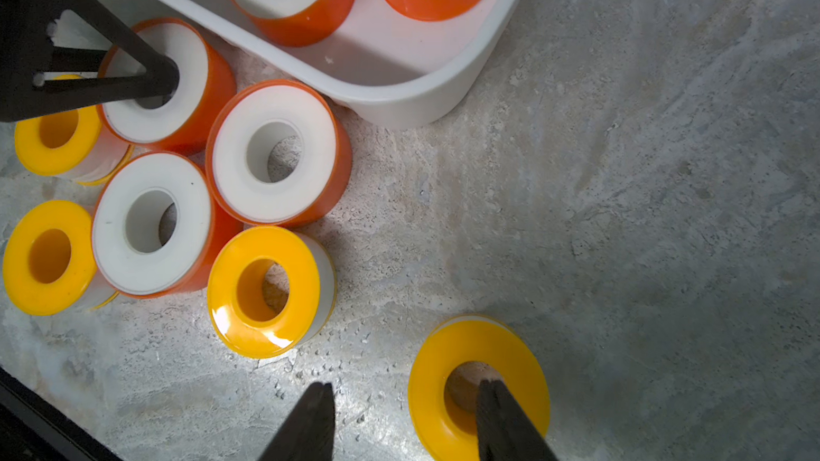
### On a centred gripper, which side is a bumper pad against the yellow roll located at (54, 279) least needed, right or left?
Right

### Is a right pan the correct fix for the yellow roll being off-centre?
No

